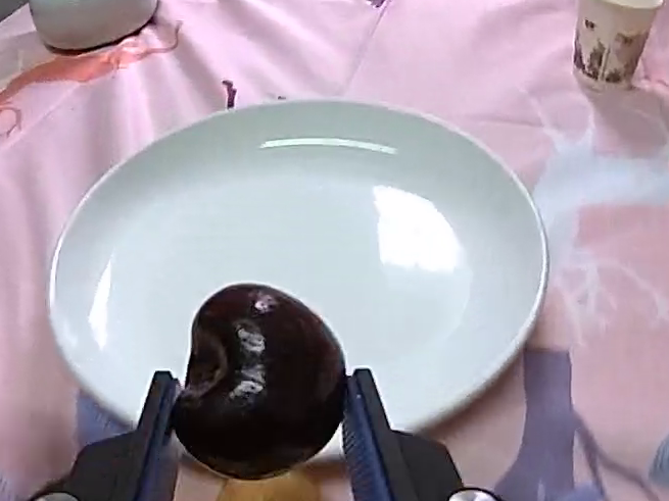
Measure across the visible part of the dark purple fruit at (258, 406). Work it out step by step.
Physical size ≈ 3.7 cm
Opposite edges: (243, 478), (284, 293)
Size in the image = √((284 − 243)² + (478 − 293)²) = 189 px
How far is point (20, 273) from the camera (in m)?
0.37
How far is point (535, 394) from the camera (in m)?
0.26
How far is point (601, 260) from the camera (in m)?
0.31
